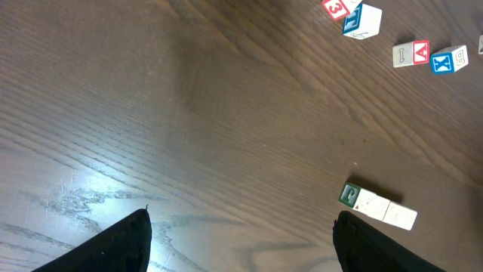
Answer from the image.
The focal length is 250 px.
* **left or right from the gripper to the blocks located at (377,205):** Right.
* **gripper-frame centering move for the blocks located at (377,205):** Right: 182 millimeters, down: 157 millimeters.
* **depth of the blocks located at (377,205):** 329 millimeters.
